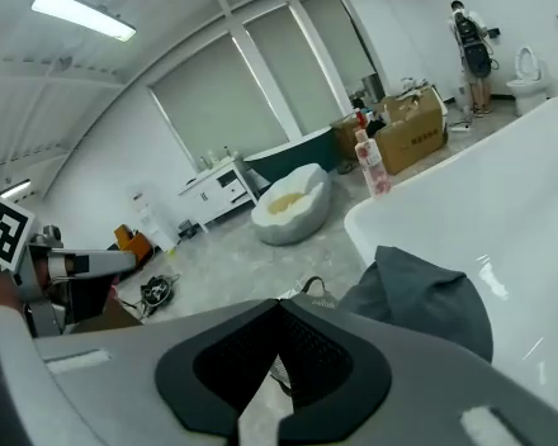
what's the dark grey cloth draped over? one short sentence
It's draped over the rim of the white bathtub.

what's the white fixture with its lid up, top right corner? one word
toilet

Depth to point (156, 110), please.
2.44 m.

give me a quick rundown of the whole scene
Tilted wrist-cam view of a bright white room set up with bathroom fixtures, with the dark gripper fingers at the bottom. A white tub with a grey cloth and a bottle on its rim is on the right, and a white cabinet, a dark green tub and cardboard boxes are further back. A person stands near a toilet at the top right, and part of a robot arm or similar equipment shows on the left.

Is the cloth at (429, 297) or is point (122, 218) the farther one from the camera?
Point (122, 218).

